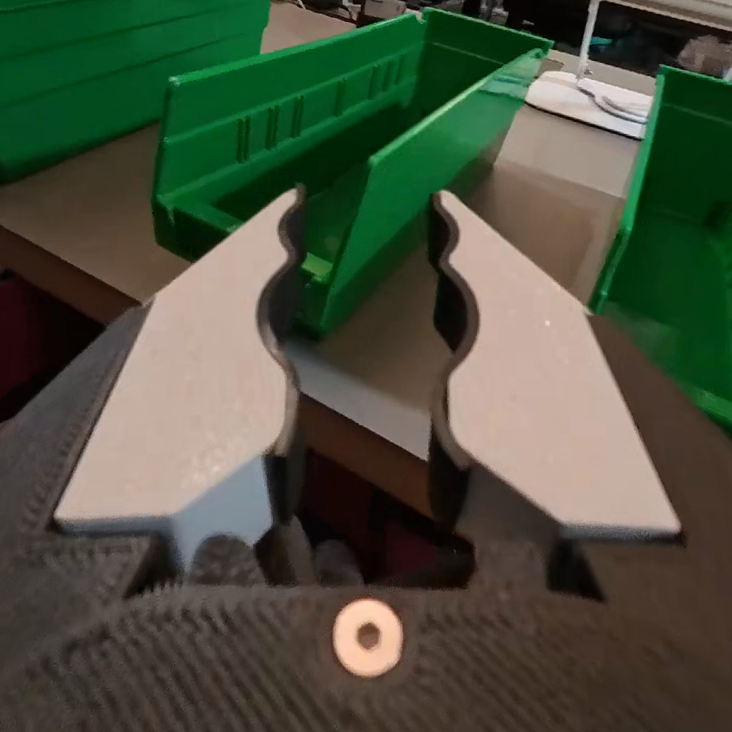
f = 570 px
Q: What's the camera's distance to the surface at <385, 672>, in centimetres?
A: Roughly 5.6 centimetres
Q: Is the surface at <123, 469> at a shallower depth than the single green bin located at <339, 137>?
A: Yes
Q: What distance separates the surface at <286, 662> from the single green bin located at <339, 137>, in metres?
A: Roughly 0.350 metres
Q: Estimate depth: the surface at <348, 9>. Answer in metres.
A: Roughly 0.739 metres
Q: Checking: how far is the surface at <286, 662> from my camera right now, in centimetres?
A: Roughly 5.5 centimetres
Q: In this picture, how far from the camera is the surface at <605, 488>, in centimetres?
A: Roughly 7.1 centimetres
